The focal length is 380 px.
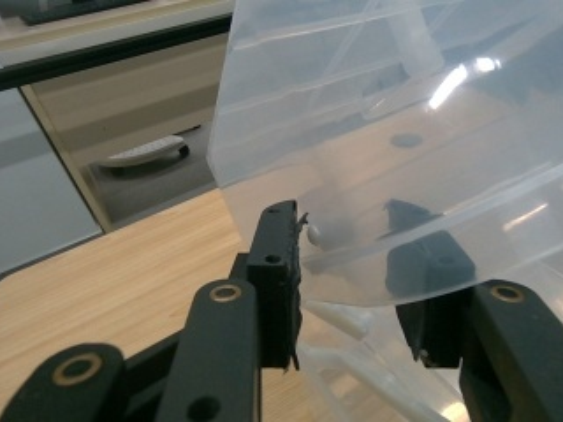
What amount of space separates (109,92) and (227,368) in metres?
1.429

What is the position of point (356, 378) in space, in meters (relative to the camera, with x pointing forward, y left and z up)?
(0.281, -0.056, -0.125)

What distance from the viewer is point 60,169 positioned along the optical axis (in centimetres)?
130.0

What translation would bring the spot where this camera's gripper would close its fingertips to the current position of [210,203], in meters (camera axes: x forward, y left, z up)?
(0.396, 0.109, 0.018)

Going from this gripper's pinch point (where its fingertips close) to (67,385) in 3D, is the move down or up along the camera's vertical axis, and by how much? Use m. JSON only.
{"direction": "down", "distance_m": 0.017}

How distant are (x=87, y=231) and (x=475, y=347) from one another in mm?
1555

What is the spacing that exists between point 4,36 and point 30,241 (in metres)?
0.651

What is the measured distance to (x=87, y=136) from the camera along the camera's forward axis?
132.4 centimetres

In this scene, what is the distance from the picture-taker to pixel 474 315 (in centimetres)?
7.1

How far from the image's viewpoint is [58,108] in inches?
49.16

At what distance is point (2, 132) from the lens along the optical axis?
1.177 metres

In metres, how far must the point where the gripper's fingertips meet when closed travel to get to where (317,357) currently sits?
0.212

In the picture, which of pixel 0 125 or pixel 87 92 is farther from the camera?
pixel 87 92

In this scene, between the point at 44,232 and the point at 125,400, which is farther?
the point at 44,232

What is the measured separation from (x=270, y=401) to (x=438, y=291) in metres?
0.241

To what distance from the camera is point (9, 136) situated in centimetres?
119.0

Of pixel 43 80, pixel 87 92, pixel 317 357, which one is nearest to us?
pixel 317 357

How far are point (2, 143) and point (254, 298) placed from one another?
140.9cm

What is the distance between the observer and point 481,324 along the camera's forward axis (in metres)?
0.067

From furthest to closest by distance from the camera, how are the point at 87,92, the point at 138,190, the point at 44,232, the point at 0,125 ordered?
the point at 138,190, the point at 44,232, the point at 87,92, the point at 0,125

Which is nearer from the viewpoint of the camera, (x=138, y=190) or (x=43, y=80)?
(x=43, y=80)

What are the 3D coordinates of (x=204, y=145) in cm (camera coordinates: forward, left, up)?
(209.1, 40.9, 35.7)

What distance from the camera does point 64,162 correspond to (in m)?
1.303

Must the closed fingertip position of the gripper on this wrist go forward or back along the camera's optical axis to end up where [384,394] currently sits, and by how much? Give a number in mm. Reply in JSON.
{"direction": "forward", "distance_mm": 153}

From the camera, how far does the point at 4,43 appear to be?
3.650 feet

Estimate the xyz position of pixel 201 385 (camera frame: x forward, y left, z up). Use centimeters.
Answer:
(5.2, 1.1, -2.4)
